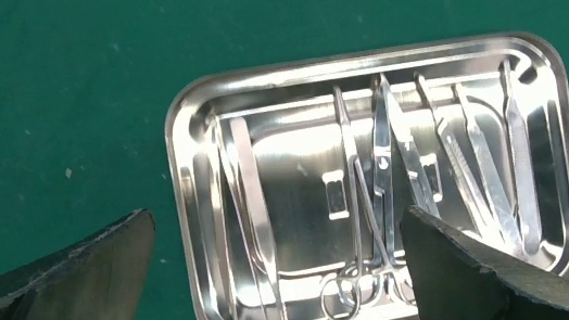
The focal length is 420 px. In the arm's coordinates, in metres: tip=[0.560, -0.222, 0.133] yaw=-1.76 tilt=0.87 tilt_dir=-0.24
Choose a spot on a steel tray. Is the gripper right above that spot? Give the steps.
Steel tray: at (283, 102)
Spot straight below the gripper: (275, 189)
Error right in the image ≈ 0.005 m
Error up in the image ≈ 0.053 m
Image right, in the arm's axes = (cos(yaw), sin(yaw)) = (cos(-1.76), sin(-1.76)) = (-0.188, -0.982)
Image up, in the arm's axes = (-sin(yaw), cos(yaw)) = (0.982, -0.188)
Move = error right · image right + error up · image up = 0.005 · (-0.188, -0.982) + 0.053 · (0.982, -0.188) = (0.051, -0.015) m
Target = tip + move = (0.560, -0.222) + (0.051, -0.015) = (0.611, -0.237) m
Distance to move = √(0.051² + (-0.015)²) = 0.053 m
Lined up (within 0.02 m)? 0.053 ≥ 0.02, so no
